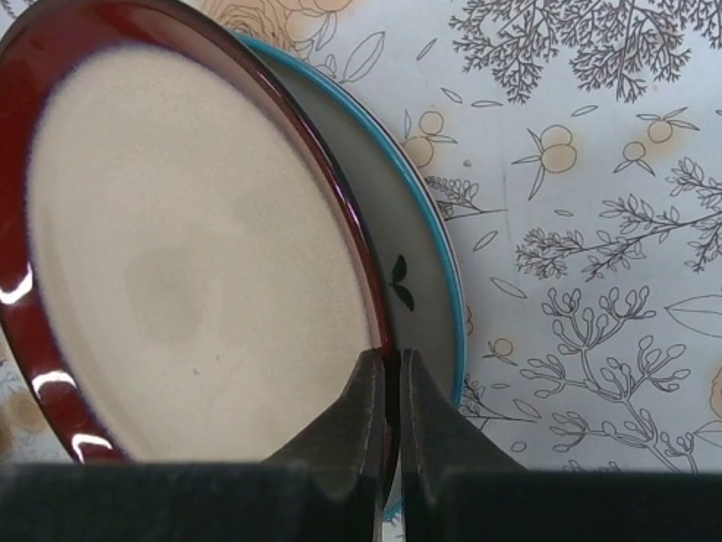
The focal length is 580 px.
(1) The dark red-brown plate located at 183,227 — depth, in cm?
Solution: Approx. 19.5 cm
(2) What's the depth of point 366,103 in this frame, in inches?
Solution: Approx. 8.0 in
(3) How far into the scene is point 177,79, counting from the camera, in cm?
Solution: Approx. 17.4 cm
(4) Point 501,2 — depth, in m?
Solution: Approx. 0.176 m
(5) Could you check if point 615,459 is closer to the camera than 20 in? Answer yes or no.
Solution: Yes
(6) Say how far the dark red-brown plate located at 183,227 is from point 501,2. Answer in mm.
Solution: Approx. 124 mm
